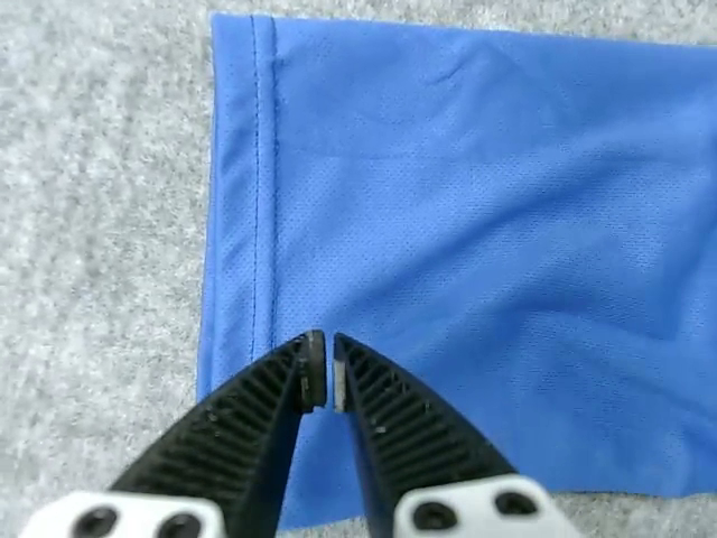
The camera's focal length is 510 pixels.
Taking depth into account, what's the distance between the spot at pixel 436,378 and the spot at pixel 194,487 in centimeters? 9.3
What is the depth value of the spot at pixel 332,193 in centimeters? 16.5
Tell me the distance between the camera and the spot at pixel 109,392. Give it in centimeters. 15.8
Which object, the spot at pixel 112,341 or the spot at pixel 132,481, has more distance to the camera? spot at pixel 112,341
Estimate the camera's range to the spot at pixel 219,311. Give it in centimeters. 16.1
